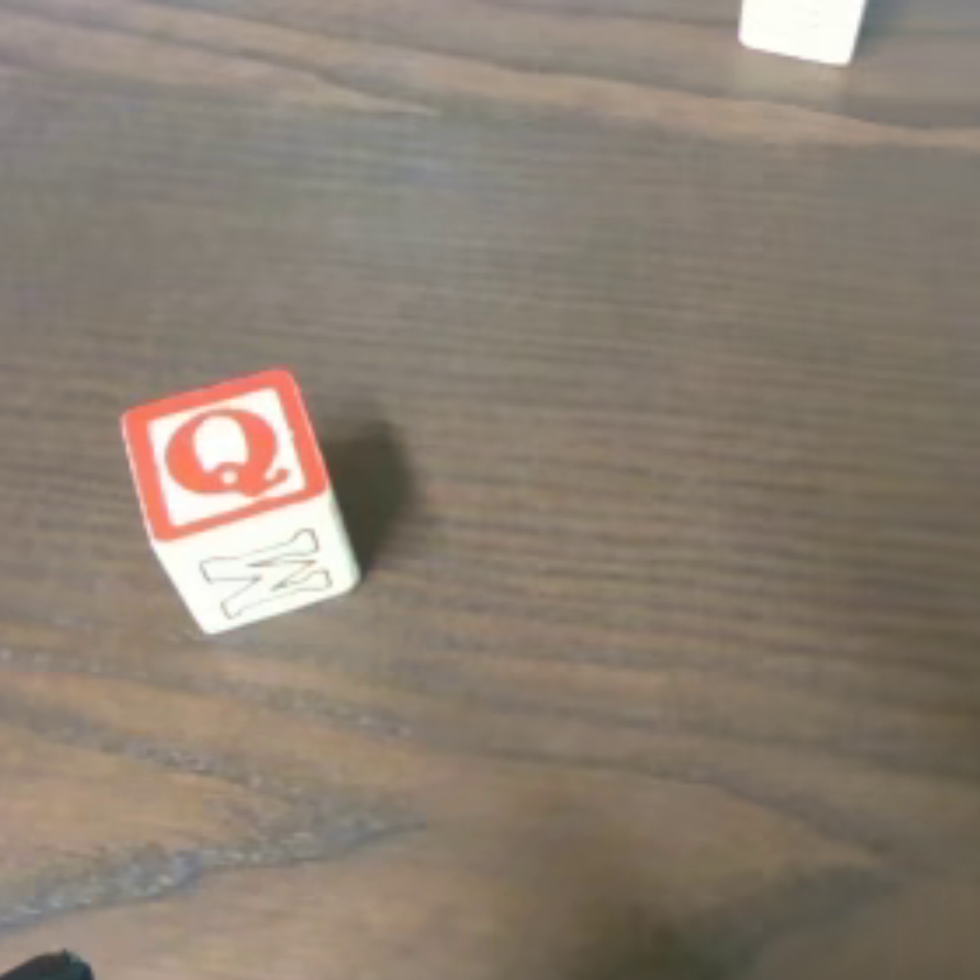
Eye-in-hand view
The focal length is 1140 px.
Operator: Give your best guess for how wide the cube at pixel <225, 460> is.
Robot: 30 mm, roughly.
